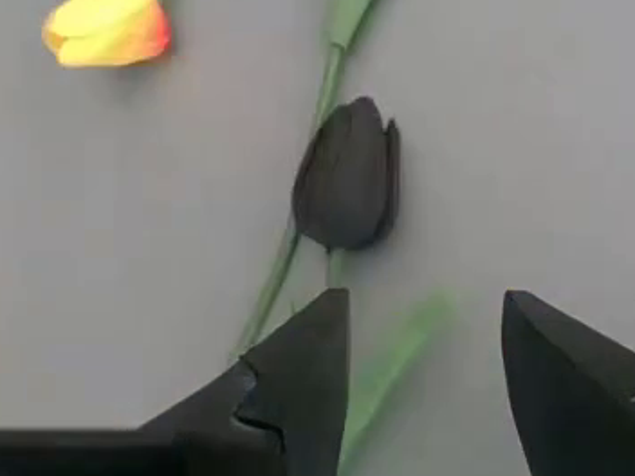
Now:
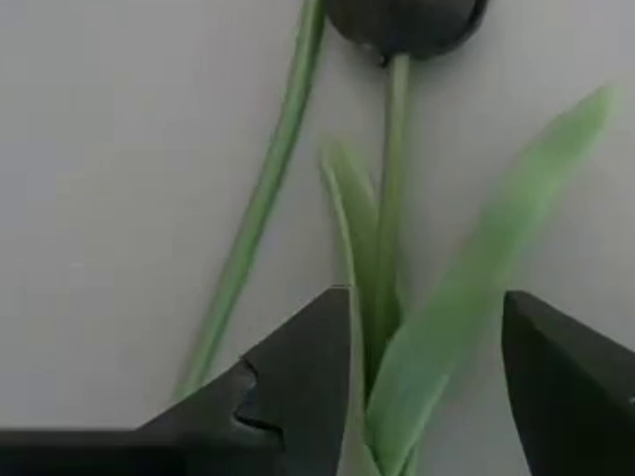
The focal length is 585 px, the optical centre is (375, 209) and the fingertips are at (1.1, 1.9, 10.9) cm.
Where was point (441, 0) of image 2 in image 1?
[352, 219]
